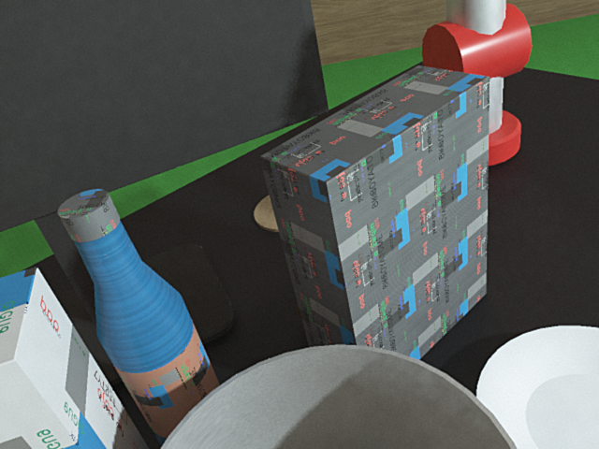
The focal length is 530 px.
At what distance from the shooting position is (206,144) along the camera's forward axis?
510 millimetres

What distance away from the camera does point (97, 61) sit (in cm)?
43.8

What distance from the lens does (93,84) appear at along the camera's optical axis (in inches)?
17.50

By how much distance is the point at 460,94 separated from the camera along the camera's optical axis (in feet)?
1.206

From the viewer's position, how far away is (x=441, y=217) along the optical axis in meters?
0.404

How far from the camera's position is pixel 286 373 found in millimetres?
348

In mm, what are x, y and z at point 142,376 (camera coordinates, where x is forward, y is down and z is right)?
(354, 101, -104)

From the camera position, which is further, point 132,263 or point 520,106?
point 520,106

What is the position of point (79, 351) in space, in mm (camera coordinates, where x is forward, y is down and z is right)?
(334, 79, -138)

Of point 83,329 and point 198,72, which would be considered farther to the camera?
point 83,329

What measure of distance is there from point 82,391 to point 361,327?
187mm

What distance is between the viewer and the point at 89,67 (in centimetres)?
43.7

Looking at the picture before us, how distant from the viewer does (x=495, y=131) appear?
68.2cm

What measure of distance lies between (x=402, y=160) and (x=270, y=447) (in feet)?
0.721

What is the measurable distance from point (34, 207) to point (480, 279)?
0.406 metres

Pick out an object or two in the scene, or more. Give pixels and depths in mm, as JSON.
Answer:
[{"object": "monitor", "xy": [141, 116], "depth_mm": 473}, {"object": "bottle", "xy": [138, 317], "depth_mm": 335}, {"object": "box", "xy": [387, 212], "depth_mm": 356}]

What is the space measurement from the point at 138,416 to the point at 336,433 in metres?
0.186
